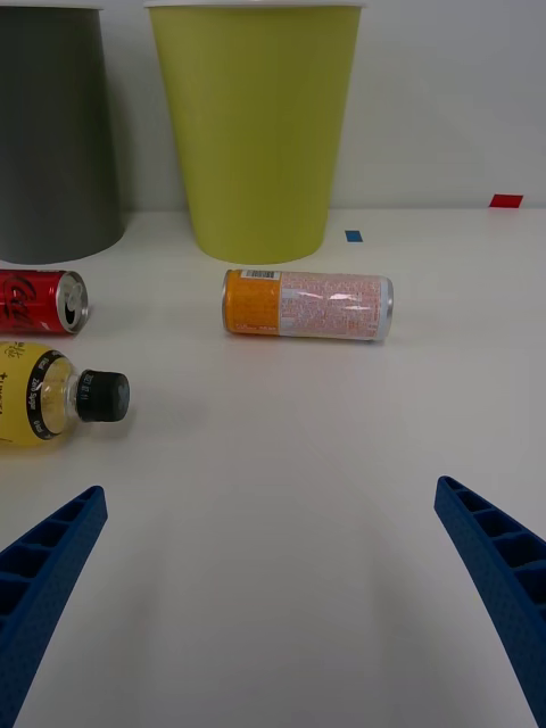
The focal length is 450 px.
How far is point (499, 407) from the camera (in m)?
0.311
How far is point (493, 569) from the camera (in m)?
0.106
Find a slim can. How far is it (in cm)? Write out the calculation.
Pixel: (309, 304)
Endpoints: (223, 301), (391, 309)
Span in pixels = sqrt((391 - 223)^2 + (309 - 301)^2) = 168 px
Real span: about 13.0 cm
Distance from the camera = focal length * real span / span in pixels = 450 * 13.0 / 168 = 34.8 cm
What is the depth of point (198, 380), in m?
0.336
